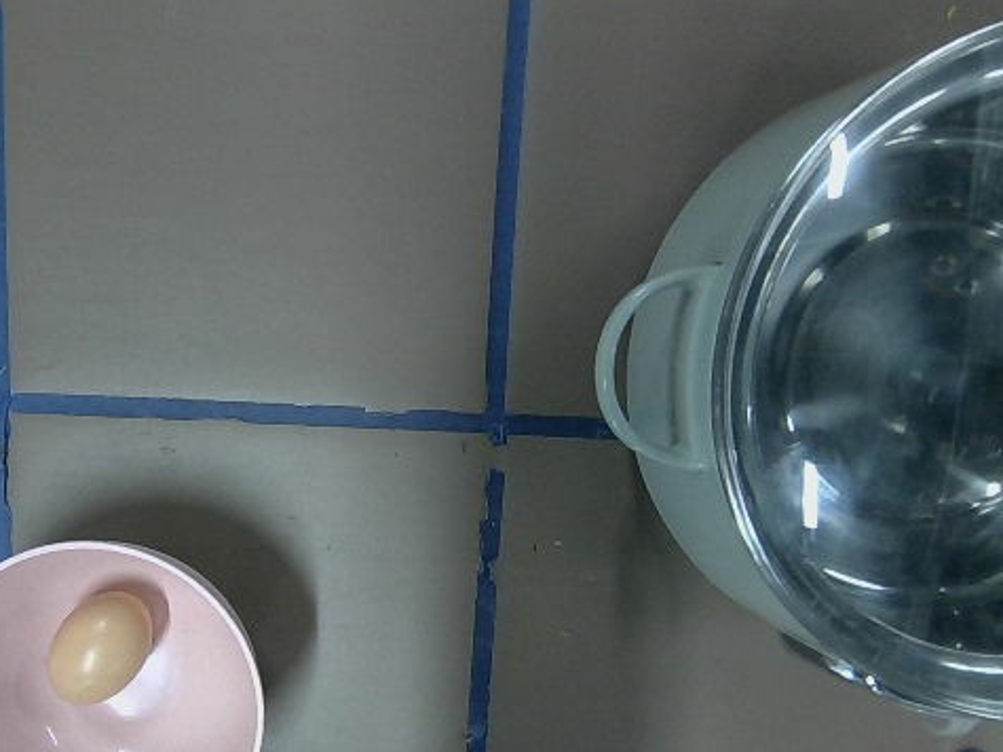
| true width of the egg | 57 millimeters |
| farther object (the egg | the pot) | The egg |
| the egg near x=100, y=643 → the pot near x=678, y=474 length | 264 millimeters |
